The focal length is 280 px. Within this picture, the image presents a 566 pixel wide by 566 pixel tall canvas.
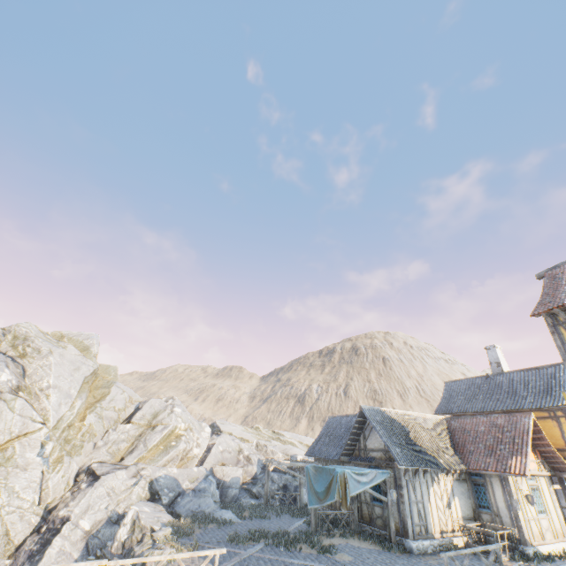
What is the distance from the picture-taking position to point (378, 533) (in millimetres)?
14703

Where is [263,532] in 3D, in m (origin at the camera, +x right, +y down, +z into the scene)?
(-0.98, 12.35, 13.98)

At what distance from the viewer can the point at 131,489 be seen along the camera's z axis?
1786 cm

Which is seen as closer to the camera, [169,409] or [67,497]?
[67,497]

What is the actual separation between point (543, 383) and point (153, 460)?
28.1 meters

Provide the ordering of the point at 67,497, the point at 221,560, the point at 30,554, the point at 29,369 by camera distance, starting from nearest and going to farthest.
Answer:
the point at 221,560 < the point at 30,554 < the point at 67,497 < the point at 29,369

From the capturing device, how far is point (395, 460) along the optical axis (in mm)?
14672

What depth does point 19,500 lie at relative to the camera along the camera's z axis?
15.9m

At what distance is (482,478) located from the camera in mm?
15883

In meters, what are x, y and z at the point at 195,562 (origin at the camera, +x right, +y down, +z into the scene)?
(-3.32, 10.63, 10.78)

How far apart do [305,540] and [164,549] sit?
21.4ft

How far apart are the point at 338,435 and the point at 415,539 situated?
843 cm

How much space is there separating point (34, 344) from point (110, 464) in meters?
11.2

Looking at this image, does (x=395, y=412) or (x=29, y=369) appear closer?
(x=395, y=412)

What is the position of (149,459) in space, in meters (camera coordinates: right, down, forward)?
(-9.78, 12.88, 20.66)

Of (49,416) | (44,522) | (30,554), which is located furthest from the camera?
(49,416)

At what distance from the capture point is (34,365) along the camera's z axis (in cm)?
2112

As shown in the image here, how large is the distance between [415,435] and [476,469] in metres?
3.29

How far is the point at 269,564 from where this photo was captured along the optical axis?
10930mm

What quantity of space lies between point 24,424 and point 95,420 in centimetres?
512

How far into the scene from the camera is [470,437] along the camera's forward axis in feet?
58.7

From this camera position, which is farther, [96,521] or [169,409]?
[169,409]

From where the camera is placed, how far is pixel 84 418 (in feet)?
71.4
